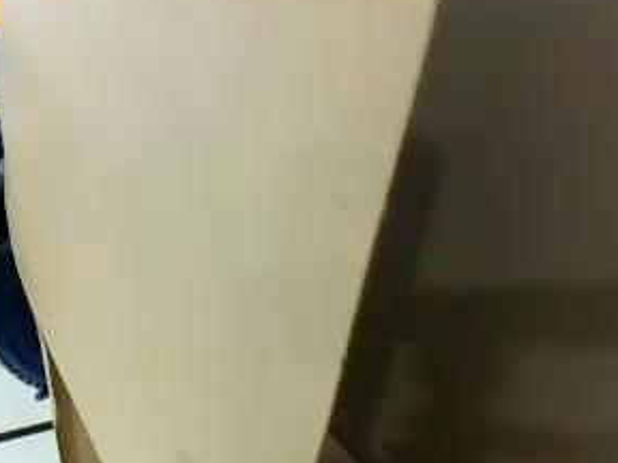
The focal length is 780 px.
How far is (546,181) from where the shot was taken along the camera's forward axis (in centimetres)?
16.7

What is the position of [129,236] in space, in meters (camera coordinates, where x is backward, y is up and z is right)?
(-0.174, -0.001, -0.041)

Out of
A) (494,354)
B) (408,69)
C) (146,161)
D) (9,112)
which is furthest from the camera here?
(9,112)

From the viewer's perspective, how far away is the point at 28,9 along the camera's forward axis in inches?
9.13

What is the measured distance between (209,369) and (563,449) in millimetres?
90

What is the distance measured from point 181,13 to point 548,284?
0.326 feet

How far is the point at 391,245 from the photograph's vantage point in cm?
22.7

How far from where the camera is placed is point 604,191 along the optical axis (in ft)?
0.501

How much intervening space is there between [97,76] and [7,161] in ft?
0.437

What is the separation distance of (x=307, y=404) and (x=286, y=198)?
0.100 feet

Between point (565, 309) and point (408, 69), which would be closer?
point (408, 69)

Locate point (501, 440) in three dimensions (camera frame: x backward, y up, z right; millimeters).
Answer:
(-197, -54, 52)

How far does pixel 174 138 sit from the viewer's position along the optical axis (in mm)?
145

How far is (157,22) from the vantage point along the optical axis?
145 mm

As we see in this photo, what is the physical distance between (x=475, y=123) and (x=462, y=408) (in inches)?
3.13

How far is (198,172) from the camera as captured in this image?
0.454 feet

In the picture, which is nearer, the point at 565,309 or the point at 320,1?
the point at 320,1

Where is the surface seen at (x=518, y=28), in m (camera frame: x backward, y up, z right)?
(-0.165, 0.045, 0.047)

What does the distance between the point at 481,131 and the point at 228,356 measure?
0.086 meters

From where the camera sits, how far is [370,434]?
0.260m

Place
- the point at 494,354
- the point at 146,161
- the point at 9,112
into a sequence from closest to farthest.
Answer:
the point at 146,161
the point at 494,354
the point at 9,112

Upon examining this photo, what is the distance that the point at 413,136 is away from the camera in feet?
0.682

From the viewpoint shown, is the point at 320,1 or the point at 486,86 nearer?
the point at 320,1
